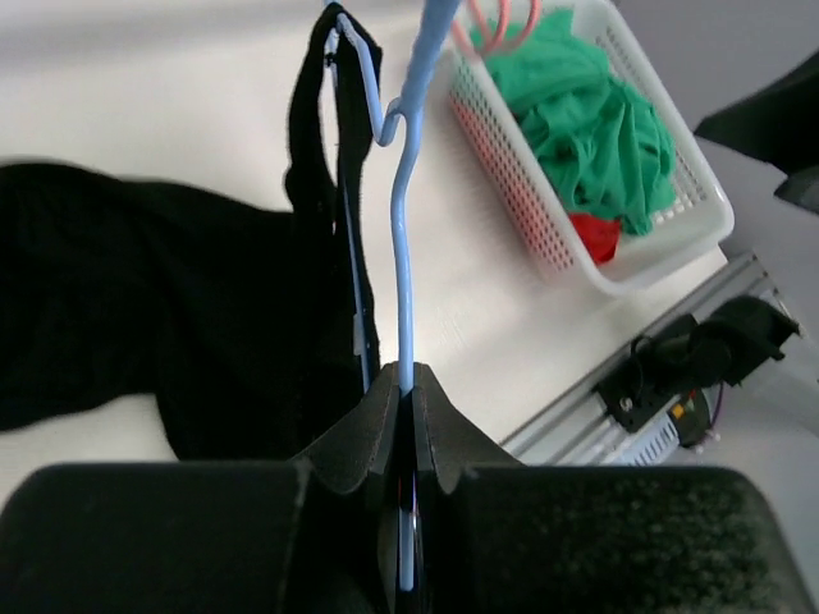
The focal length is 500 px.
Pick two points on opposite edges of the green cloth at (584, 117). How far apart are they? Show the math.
True size ≈ 27.1 cm
Edge pixels: (532, 32), (651, 227)
Apparent size = sqrt((651 - 532)^2 + (227 - 32)^2) = 228 px
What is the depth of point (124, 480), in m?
0.033
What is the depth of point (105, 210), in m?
0.408
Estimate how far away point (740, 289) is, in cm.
72.2
